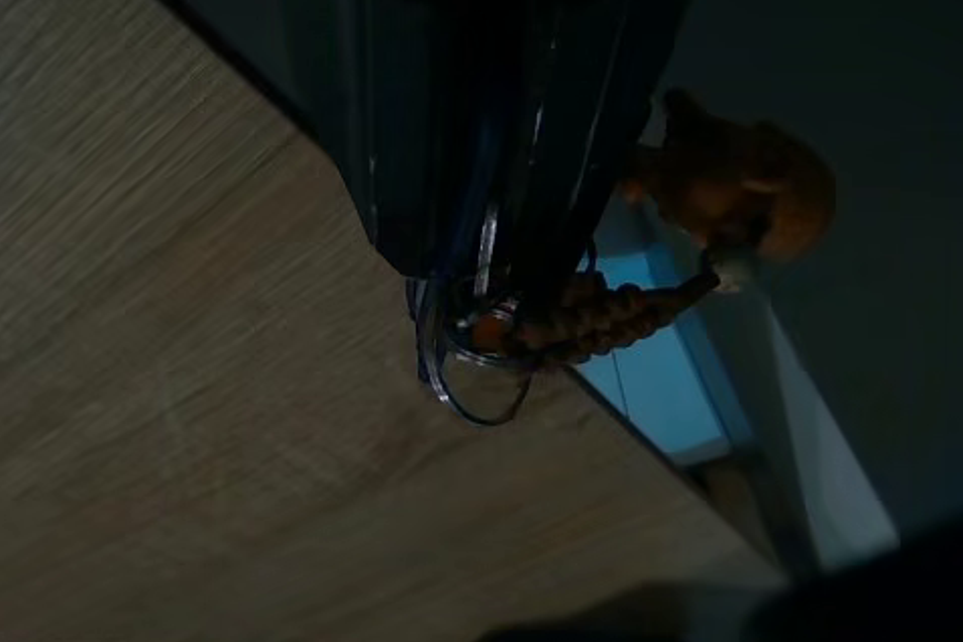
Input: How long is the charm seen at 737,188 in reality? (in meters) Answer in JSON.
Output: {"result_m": 0.02}
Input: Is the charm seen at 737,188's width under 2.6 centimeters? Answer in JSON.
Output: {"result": true}
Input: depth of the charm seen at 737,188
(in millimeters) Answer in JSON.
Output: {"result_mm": 93}
